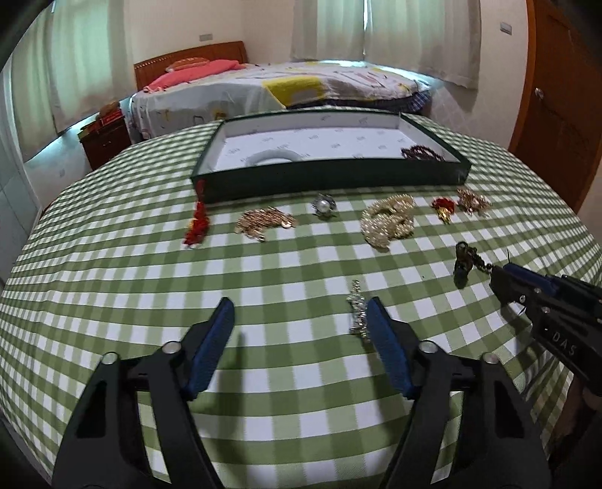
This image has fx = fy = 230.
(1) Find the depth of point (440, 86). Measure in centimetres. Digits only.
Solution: 116.1
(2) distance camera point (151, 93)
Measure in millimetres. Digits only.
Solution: 1243
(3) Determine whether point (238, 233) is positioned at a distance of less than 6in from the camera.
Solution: No
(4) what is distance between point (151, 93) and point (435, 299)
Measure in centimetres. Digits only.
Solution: 206.3
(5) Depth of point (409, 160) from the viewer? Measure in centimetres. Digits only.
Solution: 21.4
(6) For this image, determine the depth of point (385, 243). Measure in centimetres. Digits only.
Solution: 17.3
